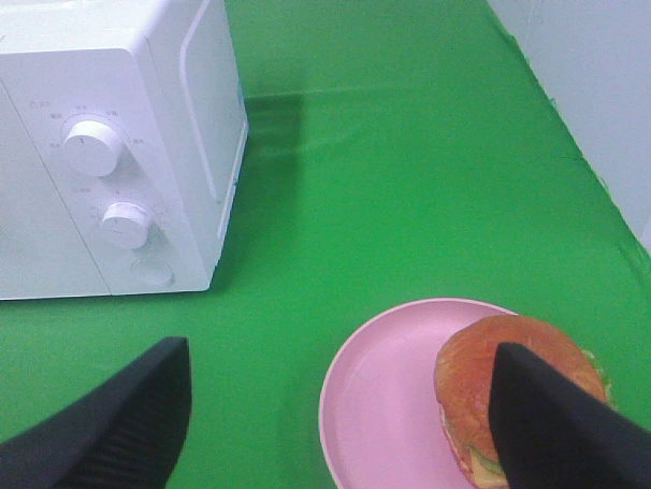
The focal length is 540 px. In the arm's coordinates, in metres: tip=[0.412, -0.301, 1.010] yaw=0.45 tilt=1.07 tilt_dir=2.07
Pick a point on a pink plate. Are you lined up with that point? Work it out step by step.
Pink plate: pixel (388, 454)
Spot straight below the gripper: below the image
Error right in the image: about 0.014 m
Error up in the image: about 0.080 m
Image right, in the arm's axes = (cos(yaw), sin(yaw)) = (cos(0.45), sin(0.45)) = (0.900, 0.435)
Image up, in the arm's axes = (-sin(yaw), cos(yaw)) = (-0.435, 0.900)
Move = error right * image right + error up * image up = 0.014 * (0.900, 0.435) + 0.080 * (-0.435, 0.900) = (-0.022, 0.078) m
New position = tip + move = (0.412, -0.301) + (-0.022, 0.078) = (0.390, -0.223) m
Length of the move = sqrt((-0.022)^2 + 0.078^2) = 0.081 m
Lined up (within 0.02 m)? 0.081 >= 0.02, so no
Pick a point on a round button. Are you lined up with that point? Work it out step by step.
Round button: pixel (91, 147)
Spot straight below the gripper: below the image
Error right in the image: about -0.179 m
Error up in the image: about 0.238 m
Image right, in the arm's axes = (cos(yaw), sin(yaw)) = (cos(0.45), sin(0.45)) = (0.900, 0.435)
Image up, in the arm's axes = (-sin(yaw), cos(yaw)) = (-0.435, 0.900)
Move = error right * image right + error up * image up = -0.179 * (0.900, 0.435) + 0.238 * (-0.435, 0.900) = (-0.265, 0.136) m
New position = tip + move = (0.412, -0.301) + (-0.265, 0.136) = (0.147, -0.165) m
Length of the move = sqrt((-0.265)^2 + 0.136^2) = 0.298 m
Lined up (within 0.02 m)? 0.298 >= 0.02, so no
